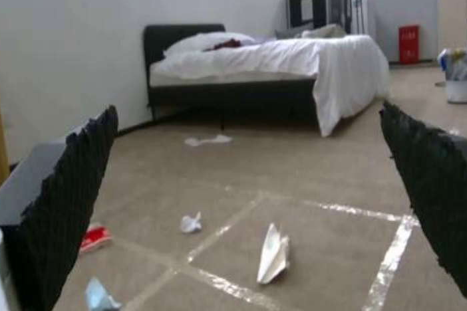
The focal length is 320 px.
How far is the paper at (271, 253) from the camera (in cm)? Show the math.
True span ≈ 8.9 cm
Edges: (261, 252), (287, 257)
Apparent span = √((287 − 261)² + (257 − 252)²) = 26 px
Depth = focal length × true span ÷ apparent span = 320 × 8.9 ÷ 26 = 109.5 cm
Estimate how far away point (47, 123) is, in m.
2.717
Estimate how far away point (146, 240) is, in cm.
133.5
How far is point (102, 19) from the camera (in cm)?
314.2
